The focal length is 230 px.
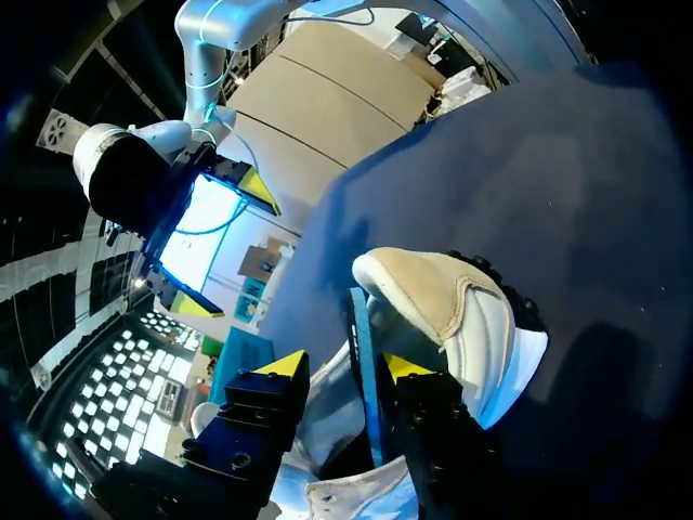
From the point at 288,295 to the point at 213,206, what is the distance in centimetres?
120.0

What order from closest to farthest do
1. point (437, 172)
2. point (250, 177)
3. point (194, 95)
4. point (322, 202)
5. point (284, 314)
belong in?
point (250, 177), point (437, 172), point (194, 95), point (284, 314), point (322, 202)

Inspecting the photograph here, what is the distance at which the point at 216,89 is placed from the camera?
15.31 inches

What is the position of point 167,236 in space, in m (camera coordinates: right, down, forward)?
(-0.160, -0.026, 0.160)

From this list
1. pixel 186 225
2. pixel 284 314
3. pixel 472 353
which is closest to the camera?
pixel 472 353

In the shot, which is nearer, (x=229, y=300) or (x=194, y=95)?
(x=194, y=95)

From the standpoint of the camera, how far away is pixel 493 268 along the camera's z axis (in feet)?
0.517

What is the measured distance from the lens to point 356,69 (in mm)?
1825

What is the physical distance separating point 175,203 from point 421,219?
0.272 metres

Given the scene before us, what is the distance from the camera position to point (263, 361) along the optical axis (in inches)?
20.98

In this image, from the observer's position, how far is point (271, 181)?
6.248 feet

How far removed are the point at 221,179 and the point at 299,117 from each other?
7.110ft

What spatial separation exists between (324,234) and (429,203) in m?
0.410

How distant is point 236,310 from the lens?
5.820 feet

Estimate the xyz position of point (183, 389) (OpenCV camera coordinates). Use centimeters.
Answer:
(-210.7, 162.2, 211.6)

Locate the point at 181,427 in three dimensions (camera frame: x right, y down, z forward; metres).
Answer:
(-2.024, 2.008, 1.740)

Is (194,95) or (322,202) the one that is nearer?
(194,95)

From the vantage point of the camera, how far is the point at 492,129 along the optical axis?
8.08 inches

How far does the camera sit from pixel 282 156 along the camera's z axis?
6.160 ft

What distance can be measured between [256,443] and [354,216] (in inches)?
18.93

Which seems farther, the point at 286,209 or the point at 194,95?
the point at 286,209

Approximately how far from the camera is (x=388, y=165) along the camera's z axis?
458 millimetres

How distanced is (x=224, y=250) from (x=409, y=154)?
164.9 centimetres
